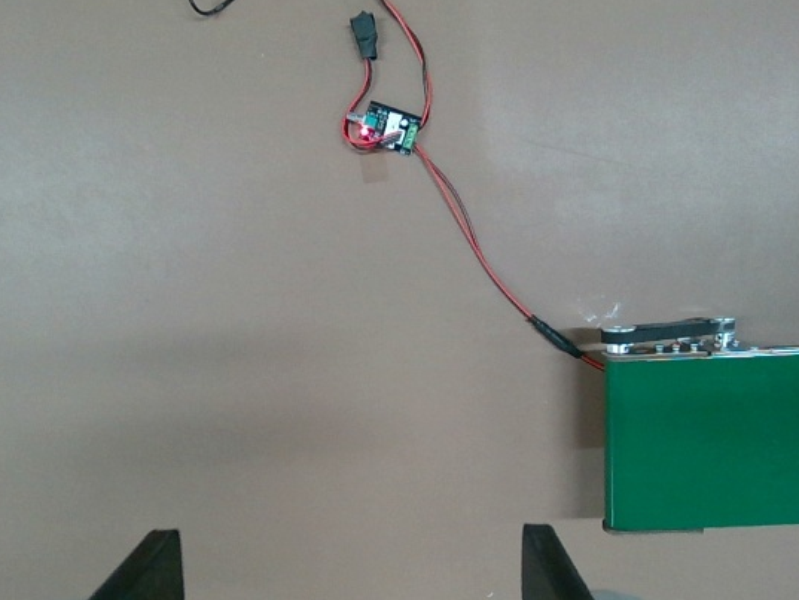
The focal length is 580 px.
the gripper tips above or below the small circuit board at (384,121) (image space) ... below
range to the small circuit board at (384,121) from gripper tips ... 42 cm
